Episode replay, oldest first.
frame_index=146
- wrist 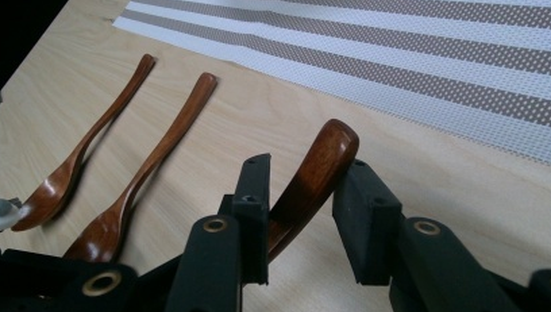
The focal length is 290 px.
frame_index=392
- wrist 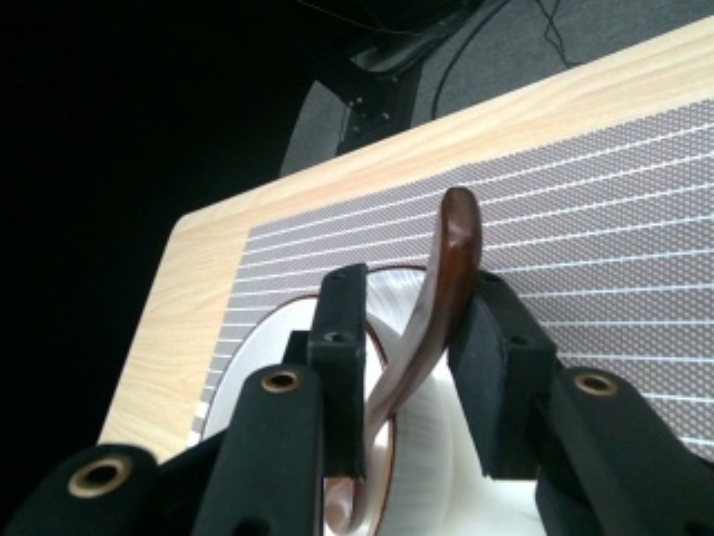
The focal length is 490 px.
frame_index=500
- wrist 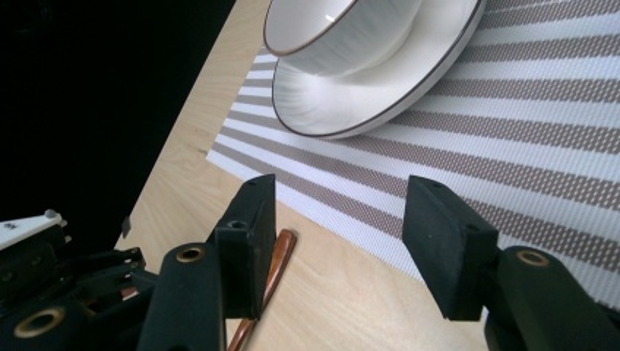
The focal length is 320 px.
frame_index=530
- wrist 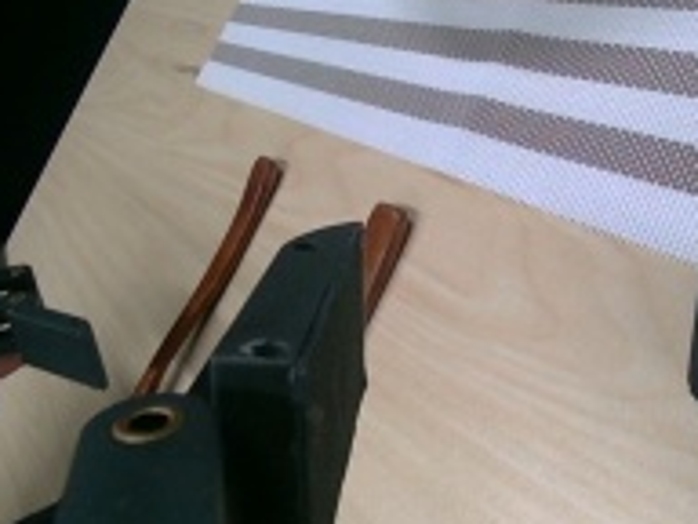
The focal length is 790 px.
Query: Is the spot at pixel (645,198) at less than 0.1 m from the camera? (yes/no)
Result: no
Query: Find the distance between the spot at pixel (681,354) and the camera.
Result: approx. 0.159 m
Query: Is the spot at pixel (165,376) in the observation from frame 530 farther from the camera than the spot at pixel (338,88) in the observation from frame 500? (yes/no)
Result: yes
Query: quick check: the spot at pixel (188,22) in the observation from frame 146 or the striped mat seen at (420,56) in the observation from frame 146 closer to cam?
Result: the striped mat seen at (420,56) in the observation from frame 146
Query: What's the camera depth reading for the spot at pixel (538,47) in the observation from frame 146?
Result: approx. 0.129 m
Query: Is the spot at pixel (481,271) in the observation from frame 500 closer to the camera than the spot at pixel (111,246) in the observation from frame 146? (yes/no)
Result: yes
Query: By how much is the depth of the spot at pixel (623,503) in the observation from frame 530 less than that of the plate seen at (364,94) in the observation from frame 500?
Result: 0.073 m
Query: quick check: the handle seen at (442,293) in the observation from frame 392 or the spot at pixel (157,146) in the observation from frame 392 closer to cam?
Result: the handle seen at (442,293) in the observation from frame 392
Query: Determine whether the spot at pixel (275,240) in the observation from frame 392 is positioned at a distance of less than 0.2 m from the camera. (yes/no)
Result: no
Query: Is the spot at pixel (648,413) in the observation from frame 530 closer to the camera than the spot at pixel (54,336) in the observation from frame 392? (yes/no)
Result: yes
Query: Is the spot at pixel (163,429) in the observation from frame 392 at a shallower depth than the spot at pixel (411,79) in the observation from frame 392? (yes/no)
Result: yes
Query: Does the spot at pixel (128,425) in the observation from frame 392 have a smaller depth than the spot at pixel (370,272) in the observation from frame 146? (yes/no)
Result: no
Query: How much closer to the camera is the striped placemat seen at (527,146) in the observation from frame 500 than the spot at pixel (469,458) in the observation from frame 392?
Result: 0.041 m
